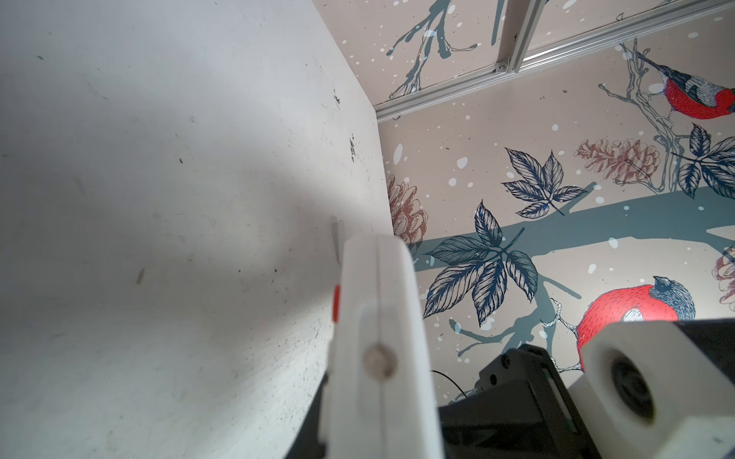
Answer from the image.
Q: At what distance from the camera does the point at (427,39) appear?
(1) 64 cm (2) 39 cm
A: 1
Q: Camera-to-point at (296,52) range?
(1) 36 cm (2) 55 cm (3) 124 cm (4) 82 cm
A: 1
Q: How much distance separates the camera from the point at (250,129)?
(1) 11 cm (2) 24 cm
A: 2
